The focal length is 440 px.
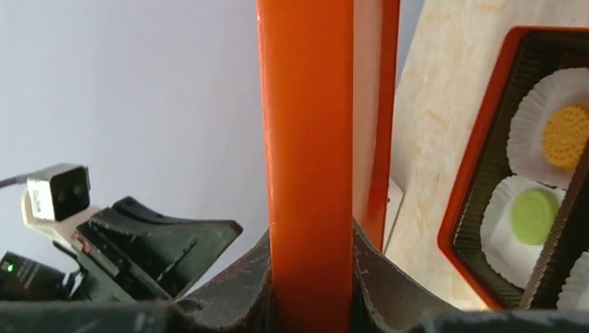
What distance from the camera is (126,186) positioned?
763 mm

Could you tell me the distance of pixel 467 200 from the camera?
1.208ft

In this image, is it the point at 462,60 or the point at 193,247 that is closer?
the point at 193,247

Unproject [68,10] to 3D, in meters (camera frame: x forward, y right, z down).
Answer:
(0.649, -0.325, -0.226)

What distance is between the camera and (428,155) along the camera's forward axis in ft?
1.778

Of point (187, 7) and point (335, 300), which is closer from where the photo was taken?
point (335, 300)

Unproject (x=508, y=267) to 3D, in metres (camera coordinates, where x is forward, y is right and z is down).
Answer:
(0.352, 0.180, 0.085)

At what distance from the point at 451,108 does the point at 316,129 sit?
0.468 m

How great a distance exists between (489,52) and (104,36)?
21.37 inches

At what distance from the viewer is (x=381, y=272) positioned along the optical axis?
0.091 m

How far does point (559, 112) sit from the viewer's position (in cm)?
32.1

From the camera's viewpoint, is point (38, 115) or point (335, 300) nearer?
point (335, 300)

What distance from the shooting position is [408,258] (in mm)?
551

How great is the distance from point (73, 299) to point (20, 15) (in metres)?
0.455

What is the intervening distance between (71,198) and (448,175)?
0.382 metres

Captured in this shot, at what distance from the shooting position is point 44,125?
71.1cm

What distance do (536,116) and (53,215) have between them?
411mm

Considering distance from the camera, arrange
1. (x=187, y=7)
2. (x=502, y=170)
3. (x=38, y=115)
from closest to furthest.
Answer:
1. (x=502, y=170)
2. (x=187, y=7)
3. (x=38, y=115)

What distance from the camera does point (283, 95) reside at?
7.6cm

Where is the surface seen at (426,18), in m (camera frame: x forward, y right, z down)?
(0.618, 0.193, -0.216)

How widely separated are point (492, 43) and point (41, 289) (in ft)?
1.605

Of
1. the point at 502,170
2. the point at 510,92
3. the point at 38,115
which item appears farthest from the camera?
the point at 38,115

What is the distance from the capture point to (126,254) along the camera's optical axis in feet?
1.238
